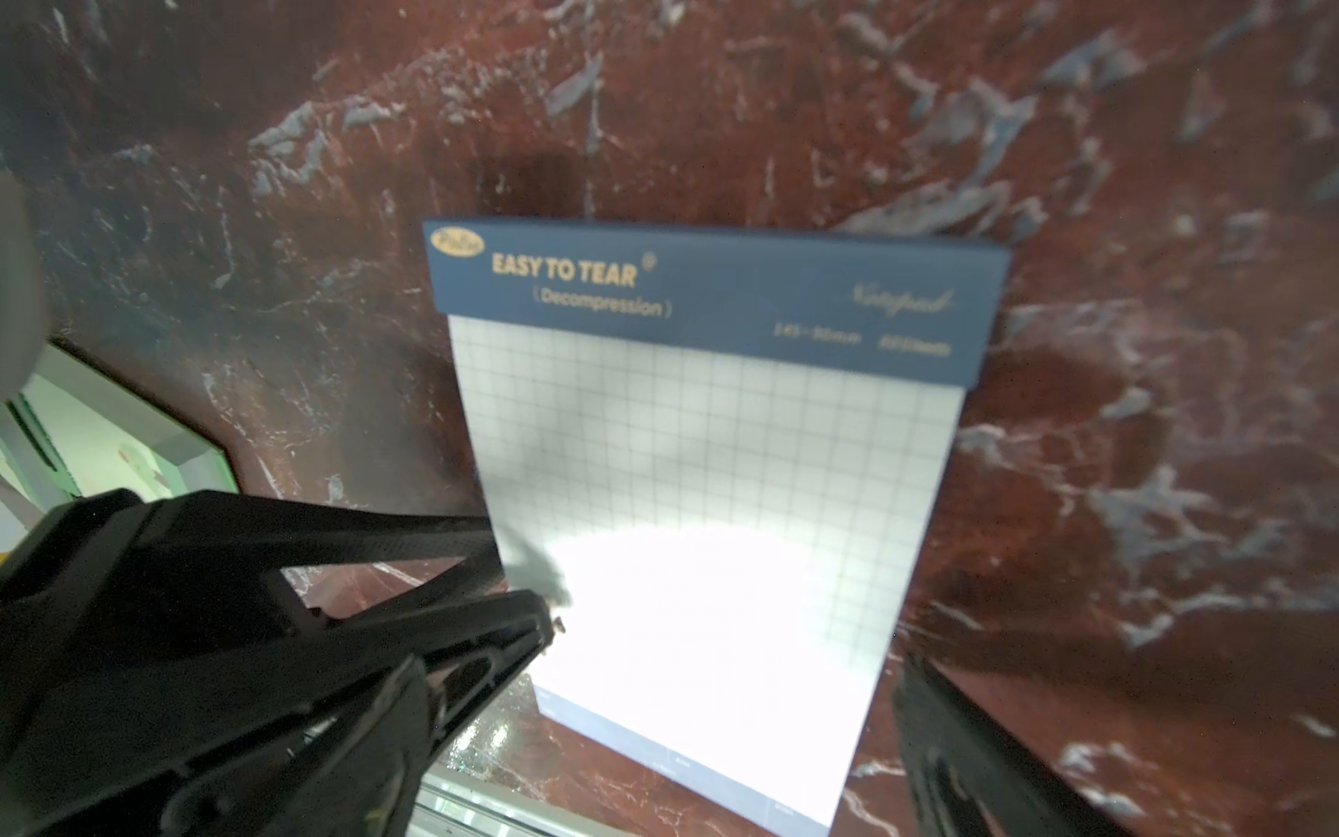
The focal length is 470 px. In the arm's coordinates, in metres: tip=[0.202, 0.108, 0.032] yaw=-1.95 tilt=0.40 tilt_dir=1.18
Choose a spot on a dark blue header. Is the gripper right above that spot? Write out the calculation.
Dark blue header: pixel (760, 309)
Spot straight below the gripper: (684, 627)
Gap right in the picture ≈ 0.011 m
Gap up in the picture ≈ 0.070 m
Picture right, in the arm's axes = (cos(yaw), sin(yaw)) = (cos(-1.95), sin(-1.95)) = (-0.370, -0.929)
Picture up, in the arm's axes = (-sin(yaw), cos(yaw)) = (0.929, -0.370)
Move = gap right × picture right + gap up × picture up = 0.011 × (-0.370, -0.929) + 0.070 × (0.929, -0.370) = (0.061, -0.036) m
Target = tip + move = (0.202, 0.108) + (0.061, -0.036) = (0.263, 0.072) m
Distance to move = √(0.061² + (-0.036)²) = 0.071 m
Lined up (within 0.02 m)? 0.071 ≥ 0.02, so no
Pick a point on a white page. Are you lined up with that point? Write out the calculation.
White page: pixel (718, 489)
Spot straight below the gripper: (684, 627)
Gap right in the picture ≈ 0.005 m
Gap up in the picture ≈ 0.038 m
Picture right, in the arm's axes = (cos(yaw), sin(yaw)) = (cos(-1.95), sin(-1.95)) = (-0.370, -0.929)
Picture up, in the arm's axes = (-sin(yaw), cos(yaw)) = (0.929, -0.370)
Move = gap right × picture right + gap up × picture up = 0.005 × (-0.370, -0.929) + 0.038 × (0.929, -0.370) = (0.033, -0.019) m
Target = tip + move = (0.202, 0.108) + (0.033, -0.019) = (0.235, 0.089) m
Distance to move = √(0.033² + (-0.019)²) = 0.038 m
Lined up (within 0.02 m)? 0.038 ≥ 0.02, so no
